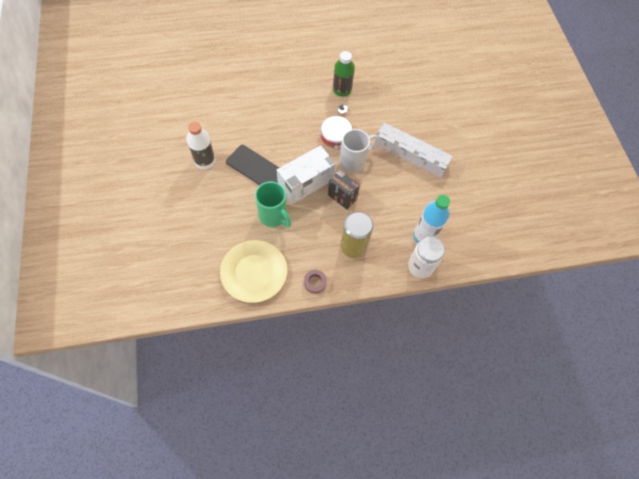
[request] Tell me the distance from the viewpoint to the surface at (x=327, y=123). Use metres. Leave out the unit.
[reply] 1.3
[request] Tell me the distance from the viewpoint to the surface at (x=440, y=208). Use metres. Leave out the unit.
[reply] 1.1
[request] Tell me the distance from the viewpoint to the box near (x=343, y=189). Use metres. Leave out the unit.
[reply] 1.2
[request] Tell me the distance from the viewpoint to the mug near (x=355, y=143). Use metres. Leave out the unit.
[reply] 1.3
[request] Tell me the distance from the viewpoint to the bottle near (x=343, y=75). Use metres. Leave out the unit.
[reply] 1.3
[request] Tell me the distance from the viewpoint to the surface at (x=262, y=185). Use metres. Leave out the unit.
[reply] 1.2
